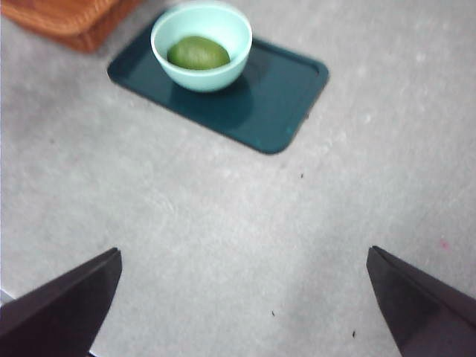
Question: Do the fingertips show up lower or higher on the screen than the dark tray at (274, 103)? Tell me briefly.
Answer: In the 2D image, the fingertips appear lower than the dark tray at (274, 103).

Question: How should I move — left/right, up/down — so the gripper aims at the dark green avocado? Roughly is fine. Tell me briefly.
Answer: About 5 centimetres to the left and 6 centimetres up.

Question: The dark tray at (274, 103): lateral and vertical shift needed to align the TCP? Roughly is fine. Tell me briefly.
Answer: Approximately 4 centimetres to the right and 1 centimetre up.

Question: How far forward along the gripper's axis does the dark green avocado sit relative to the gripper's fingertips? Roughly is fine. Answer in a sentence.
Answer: I'd say 32 centimetres.

